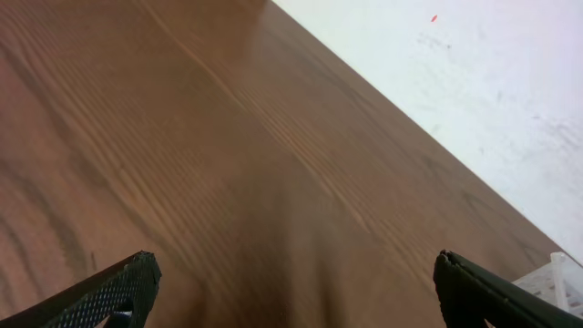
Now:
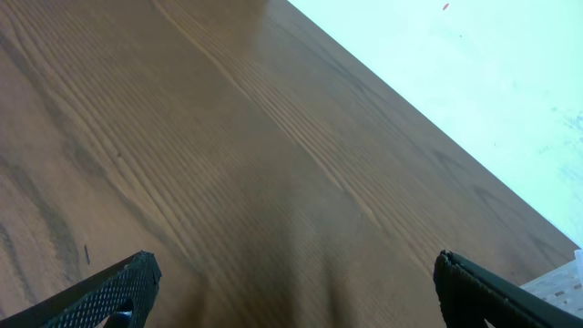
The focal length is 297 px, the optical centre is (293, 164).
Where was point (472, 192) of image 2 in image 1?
[459, 197]
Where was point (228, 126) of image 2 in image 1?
[224, 136]
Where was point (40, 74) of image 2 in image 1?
[46, 90]
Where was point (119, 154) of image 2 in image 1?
[122, 166]
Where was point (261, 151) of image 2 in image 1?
[256, 161]
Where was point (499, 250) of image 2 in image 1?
[484, 252]
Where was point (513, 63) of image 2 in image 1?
[498, 73]
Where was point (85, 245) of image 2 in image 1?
[91, 252]
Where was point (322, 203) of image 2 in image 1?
[313, 210]
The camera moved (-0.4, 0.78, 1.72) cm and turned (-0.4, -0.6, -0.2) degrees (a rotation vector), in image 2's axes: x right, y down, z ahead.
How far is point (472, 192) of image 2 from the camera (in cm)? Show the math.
Same point in image 1: (459, 197)
Lens distortion: small
Without the rotation = (459, 197) rotated by (0.4, 0.6, 0.2) degrees = (463, 196)
Parallax in x = 463 − 472 = -9 px, too small to triangulate
Depth ≈ 47.4 cm
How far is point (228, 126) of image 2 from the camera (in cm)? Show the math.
Same point in image 1: (224, 136)
Lens distortion: small
Without the rotation = (224, 136) rotated by (0.4, 0.6, 0.2) degrees = (227, 134)
Parallax in y = 134 − 126 = 8 px, too small to triangulate
Depth ≈ 32.7 cm
